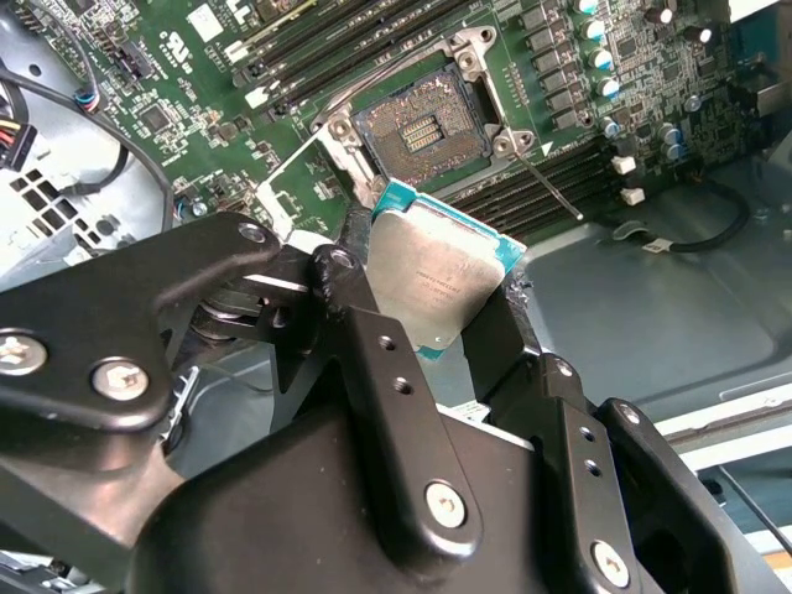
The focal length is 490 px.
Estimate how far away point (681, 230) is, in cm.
24.8
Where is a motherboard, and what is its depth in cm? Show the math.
Location: (436, 95)
Edges: (111, 120), (744, 120)
Apparent size = 744 - 111 = 633 px
True size ~ 33.1 cm
Distance from the camera = focal length * true size / apparent size = 490 * 33.1 / 633 = 25.6 cm
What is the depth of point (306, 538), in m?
0.058
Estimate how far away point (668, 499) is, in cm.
9.0
